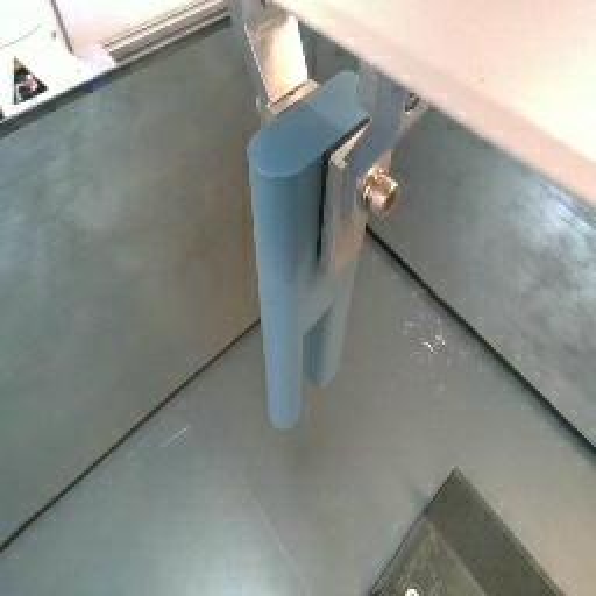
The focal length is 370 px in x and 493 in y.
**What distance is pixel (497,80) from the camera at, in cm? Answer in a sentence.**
Looking through the camera, pixel (497,80) is about 6.3cm away.

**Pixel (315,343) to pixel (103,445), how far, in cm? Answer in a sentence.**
The direct distance between pixel (315,343) and pixel (103,445) works out to 22.4cm.

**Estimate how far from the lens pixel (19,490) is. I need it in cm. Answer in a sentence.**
Pixel (19,490) is at a depth of 29.5cm.

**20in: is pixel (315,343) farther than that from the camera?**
no

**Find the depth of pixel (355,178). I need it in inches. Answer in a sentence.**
In camera coordinates, pixel (355,178) has a depth of 4.8in.

